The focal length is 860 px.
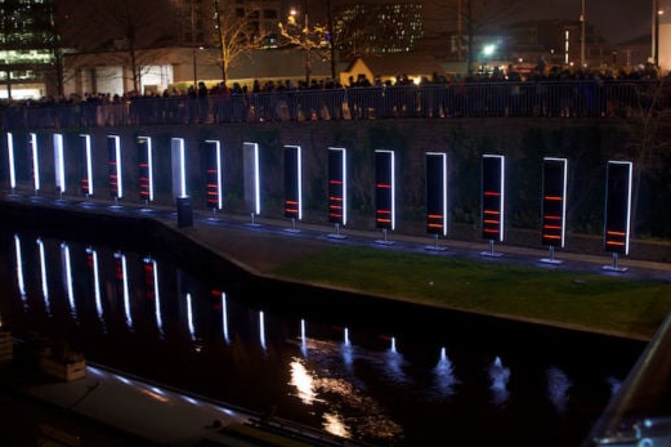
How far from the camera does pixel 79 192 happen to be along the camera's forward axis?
46228 millimetres

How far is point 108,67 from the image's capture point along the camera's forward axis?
68.6 metres

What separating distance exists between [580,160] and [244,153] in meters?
15.5

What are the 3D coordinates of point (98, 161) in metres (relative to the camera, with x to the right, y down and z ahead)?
(-12.54, -3.27, 44.74)

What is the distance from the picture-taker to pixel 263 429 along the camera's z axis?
444 inches

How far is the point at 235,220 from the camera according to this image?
35777 millimetres

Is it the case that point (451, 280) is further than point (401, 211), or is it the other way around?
point (401, 211)

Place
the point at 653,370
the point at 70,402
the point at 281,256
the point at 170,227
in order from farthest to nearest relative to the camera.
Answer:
the point at 170,227, the point at 281,256, the point at 70,402, the point at 653,370

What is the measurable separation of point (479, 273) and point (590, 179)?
5.36m

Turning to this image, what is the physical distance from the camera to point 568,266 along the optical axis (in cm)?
2512

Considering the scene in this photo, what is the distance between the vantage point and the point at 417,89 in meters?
31.0

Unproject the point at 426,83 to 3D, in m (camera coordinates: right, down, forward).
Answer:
(3.34, -5.14, 31.31)

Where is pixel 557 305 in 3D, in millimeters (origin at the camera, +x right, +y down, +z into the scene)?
(5372, 1996, 21077)

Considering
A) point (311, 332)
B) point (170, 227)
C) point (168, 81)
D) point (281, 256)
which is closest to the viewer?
point (311, 332)

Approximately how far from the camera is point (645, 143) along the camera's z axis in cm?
2476

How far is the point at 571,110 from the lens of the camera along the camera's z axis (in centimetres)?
2734

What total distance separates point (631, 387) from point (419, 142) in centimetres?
2947

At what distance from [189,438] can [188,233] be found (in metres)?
21.5

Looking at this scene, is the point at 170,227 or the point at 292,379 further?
the point at 170,227

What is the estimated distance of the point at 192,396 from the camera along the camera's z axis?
44.2 feet

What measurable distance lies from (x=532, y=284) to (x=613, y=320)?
3589mm

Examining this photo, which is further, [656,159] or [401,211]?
[401,211]

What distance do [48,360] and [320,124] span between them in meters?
21.5
